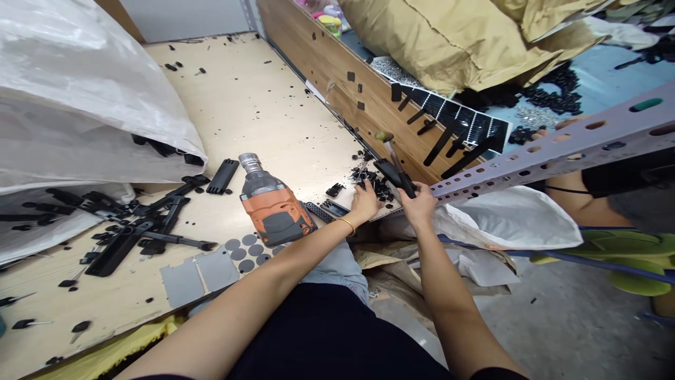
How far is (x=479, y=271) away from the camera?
59.8 cm

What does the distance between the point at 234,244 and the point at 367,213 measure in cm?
32.6

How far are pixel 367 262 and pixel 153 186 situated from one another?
0.659m

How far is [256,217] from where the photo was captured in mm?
194

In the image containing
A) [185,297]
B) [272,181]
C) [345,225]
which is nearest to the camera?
[272,181]

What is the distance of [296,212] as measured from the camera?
0.204m

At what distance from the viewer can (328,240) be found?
0.923 ft

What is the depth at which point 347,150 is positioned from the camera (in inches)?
20.04

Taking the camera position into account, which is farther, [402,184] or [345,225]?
[402,184]

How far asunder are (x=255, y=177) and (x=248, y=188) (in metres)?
0.023

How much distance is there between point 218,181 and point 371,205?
1.267 feet

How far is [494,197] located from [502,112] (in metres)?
0.415

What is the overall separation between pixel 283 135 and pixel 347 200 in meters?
0.334

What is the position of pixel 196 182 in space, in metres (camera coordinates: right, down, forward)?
(-0.349, -0.034, 0.415)

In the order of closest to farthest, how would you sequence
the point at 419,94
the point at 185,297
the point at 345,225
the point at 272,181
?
the point at 272,181, the point at 345,225, the point at 185,297, the point at 419,94

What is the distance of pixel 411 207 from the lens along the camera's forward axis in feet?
1.104

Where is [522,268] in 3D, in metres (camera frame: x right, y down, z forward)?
(1.255, 0.667, 1.112)

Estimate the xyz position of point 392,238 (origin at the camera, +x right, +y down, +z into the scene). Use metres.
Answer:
(0.302, 0.324, 0.881)

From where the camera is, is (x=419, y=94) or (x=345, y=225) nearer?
(x=345, y=225)

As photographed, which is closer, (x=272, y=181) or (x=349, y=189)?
(x=272, y=181)

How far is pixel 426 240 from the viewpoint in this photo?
31.5 cm

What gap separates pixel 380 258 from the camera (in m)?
0.513

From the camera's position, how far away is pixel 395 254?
25.96 inches
